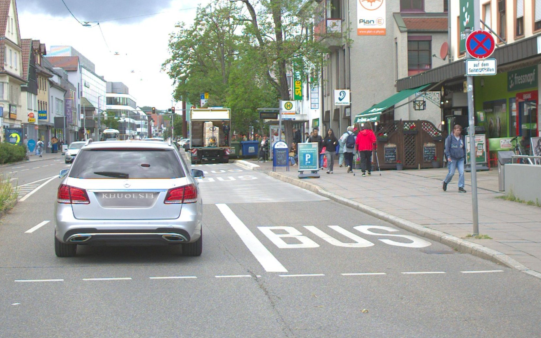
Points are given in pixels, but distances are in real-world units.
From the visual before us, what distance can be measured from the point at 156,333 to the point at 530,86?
101 feet

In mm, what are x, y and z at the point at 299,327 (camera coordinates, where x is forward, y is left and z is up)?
(9076, -235, -1268)

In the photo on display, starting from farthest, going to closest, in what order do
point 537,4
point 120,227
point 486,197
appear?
point 537,4, point 486,197, point 120,227

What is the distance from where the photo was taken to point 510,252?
14108 millimetres

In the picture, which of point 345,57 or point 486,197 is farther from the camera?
point 345,57

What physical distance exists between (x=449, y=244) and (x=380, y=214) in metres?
5.92

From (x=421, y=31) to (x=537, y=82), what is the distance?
2134 cm

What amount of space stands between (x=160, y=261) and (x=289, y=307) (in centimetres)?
361

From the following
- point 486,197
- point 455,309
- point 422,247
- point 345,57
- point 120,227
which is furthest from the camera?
point 345,57

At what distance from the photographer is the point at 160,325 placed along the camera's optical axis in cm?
900

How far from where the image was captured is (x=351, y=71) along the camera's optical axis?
62.7m

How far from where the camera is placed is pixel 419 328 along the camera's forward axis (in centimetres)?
901

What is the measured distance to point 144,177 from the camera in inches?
515

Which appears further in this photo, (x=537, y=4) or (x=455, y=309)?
(x=537, y=4)

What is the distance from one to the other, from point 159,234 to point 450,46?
152ft

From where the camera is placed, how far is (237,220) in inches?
811

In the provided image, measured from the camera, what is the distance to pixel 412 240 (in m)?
16.8

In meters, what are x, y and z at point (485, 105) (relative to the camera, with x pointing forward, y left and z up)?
(42.82, -8.18, 2.40)

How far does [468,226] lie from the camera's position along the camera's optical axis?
1796cm

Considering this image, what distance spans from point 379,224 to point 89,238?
8004 millimetres

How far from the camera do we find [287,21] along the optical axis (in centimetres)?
5924

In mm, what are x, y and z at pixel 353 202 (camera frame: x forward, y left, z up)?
(25362, -1877, -761)

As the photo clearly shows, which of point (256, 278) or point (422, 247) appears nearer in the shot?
point (256, 278)
